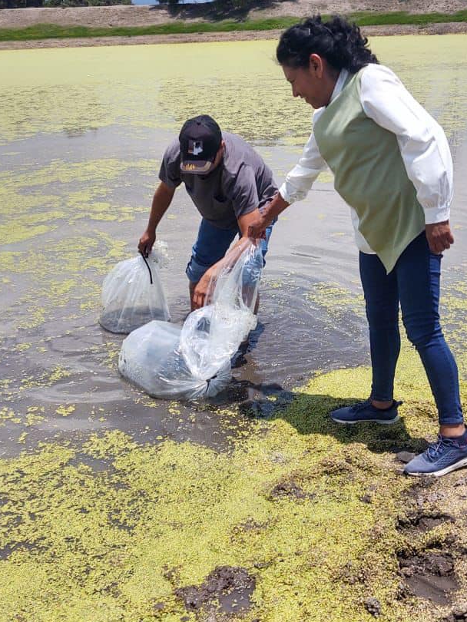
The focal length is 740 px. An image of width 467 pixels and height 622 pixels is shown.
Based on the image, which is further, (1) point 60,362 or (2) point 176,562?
(1) point 60,362

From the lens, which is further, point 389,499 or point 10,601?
point 389,499

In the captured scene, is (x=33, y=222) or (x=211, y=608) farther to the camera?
(x=33, y=222)

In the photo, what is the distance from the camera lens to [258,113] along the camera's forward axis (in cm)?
1184

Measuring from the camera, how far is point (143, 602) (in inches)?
85.0

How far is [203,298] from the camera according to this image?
11.5 ft

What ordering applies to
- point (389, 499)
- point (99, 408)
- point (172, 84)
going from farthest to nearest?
point (172, 84)
point (99, 408)
point (389, 499)

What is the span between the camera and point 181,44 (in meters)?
35.7

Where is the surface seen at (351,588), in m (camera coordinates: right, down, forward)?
(0.34, 0.81, 2.14)

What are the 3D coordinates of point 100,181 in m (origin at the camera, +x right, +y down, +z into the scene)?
(-1.40, -1.36, 7.74)

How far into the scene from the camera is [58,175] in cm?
811

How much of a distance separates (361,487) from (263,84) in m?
14.5

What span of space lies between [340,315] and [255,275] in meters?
1.02

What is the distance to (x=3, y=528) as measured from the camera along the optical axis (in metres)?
2.55

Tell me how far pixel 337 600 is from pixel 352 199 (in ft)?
4.44

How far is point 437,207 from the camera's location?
245 cm

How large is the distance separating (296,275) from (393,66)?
14816 mm

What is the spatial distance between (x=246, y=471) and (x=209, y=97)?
473 inches

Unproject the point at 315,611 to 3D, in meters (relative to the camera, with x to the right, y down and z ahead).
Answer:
(0.23, 0.84, 2.06)

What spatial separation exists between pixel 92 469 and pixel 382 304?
1.32 m

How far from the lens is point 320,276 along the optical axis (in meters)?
5.00

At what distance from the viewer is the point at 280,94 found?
14268 mm

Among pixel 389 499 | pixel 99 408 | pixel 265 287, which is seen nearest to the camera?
pixel 389 499
